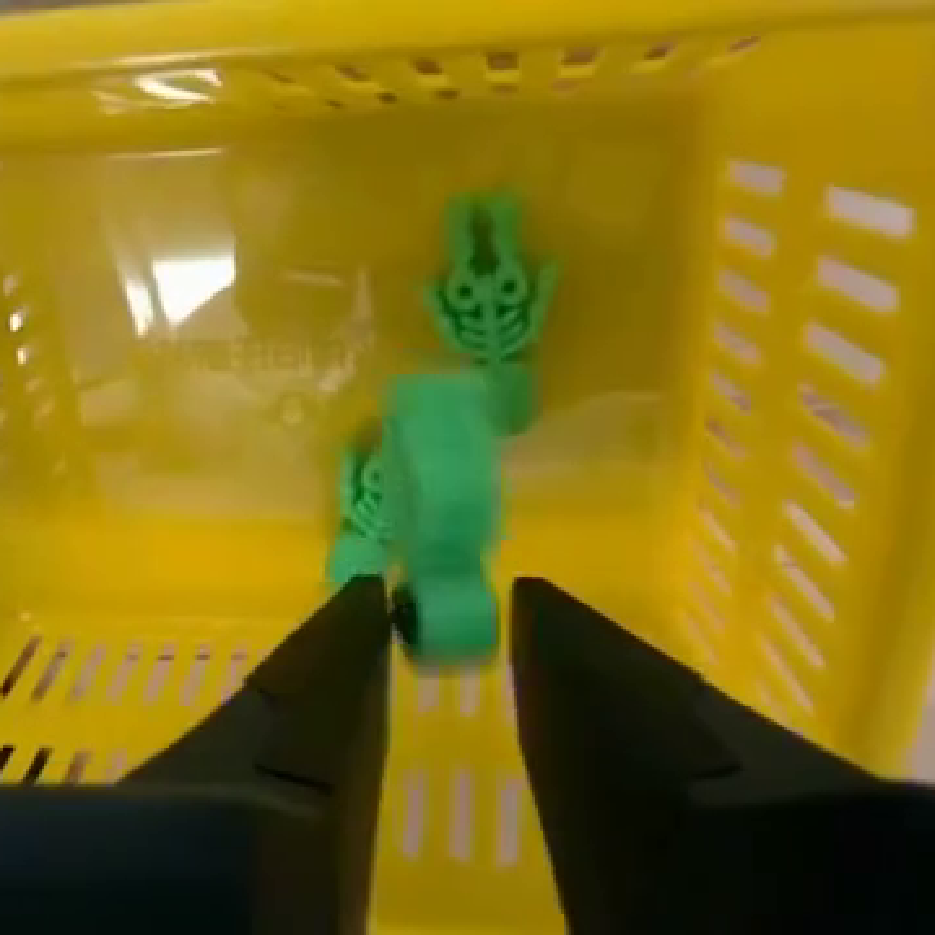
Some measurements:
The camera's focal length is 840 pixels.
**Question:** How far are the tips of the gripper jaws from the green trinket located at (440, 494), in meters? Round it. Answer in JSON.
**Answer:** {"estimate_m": 0.02}

